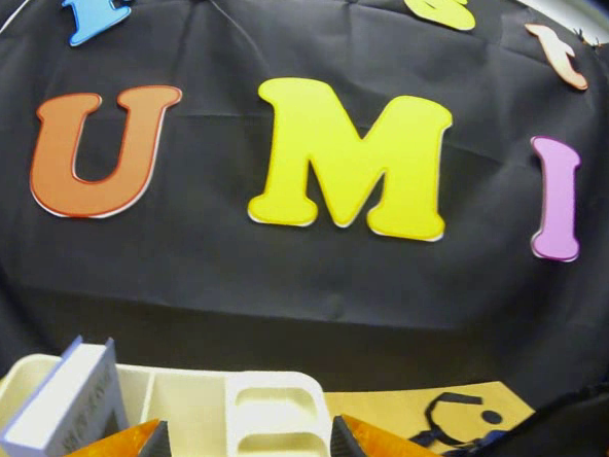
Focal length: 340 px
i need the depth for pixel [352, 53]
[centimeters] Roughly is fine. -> 53
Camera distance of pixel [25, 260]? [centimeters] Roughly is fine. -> 44
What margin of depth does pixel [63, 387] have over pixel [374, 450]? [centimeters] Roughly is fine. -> 5
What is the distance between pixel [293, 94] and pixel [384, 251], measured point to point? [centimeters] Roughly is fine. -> 34
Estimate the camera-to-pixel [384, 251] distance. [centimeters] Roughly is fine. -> 54
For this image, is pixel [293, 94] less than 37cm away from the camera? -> no
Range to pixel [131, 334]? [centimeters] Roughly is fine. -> 48
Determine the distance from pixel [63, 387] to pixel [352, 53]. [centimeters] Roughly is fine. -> 68
